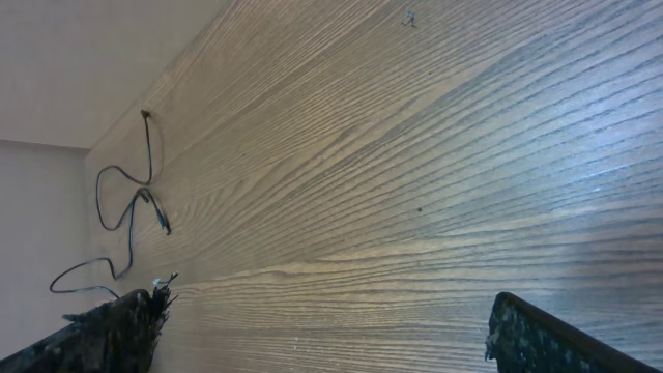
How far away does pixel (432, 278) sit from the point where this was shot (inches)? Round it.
11 in from the camera.
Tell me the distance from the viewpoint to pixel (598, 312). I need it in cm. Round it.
Depth: 21 cm.
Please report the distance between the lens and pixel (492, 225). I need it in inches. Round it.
I'd estimate 10 in.
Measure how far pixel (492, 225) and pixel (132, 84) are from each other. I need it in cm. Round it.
65 cm
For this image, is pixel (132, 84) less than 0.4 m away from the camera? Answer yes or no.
No.
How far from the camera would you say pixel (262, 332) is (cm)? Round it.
The camera is 42 cm from pixel (262, 332).
